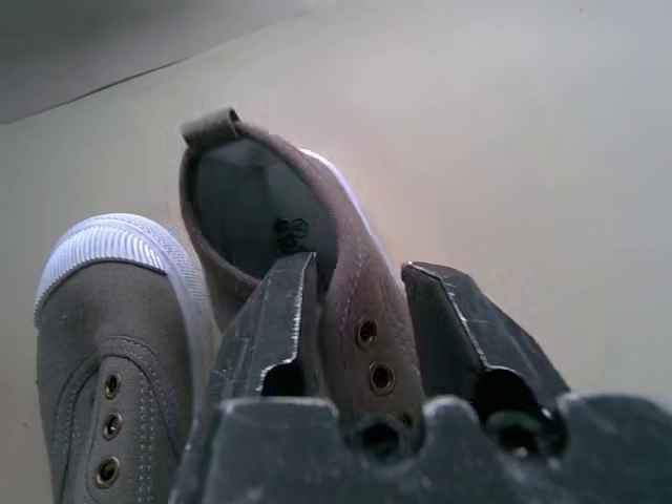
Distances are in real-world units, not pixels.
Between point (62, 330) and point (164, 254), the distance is 5cm.
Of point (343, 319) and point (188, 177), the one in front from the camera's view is point (343, 319).
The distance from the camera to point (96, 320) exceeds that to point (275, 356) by 9cm.
